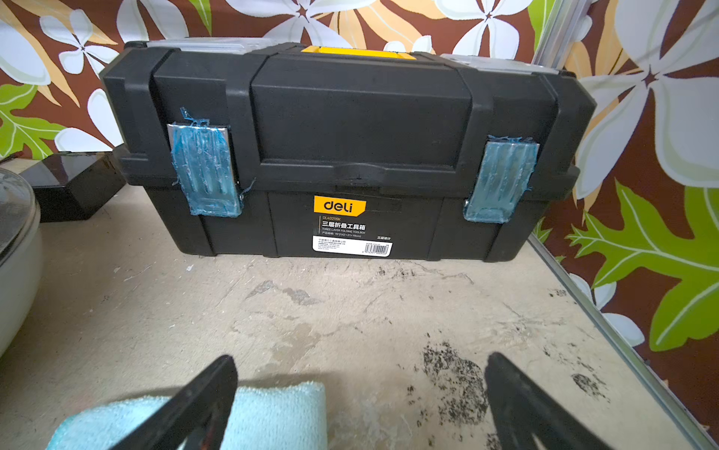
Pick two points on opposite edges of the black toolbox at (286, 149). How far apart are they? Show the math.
Physical size ≈ 39.4 cm
Opposite edges: (118, 146), (573, 156)
Apparent size = √((573 - 118)² + (156 - 146)²) = 455 px
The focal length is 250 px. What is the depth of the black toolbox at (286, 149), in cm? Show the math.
Distance = focal length × physical size / apparent size = 250 × 39.4 / 455 = 21.6 cm
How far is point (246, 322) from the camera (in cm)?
22.7
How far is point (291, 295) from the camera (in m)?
0.252
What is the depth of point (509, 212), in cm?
24.0
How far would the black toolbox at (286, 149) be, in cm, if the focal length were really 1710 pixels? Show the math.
Distance = focal length × physical size / apparent size = 1710 × 39.4 / 455 = 148.1 cm
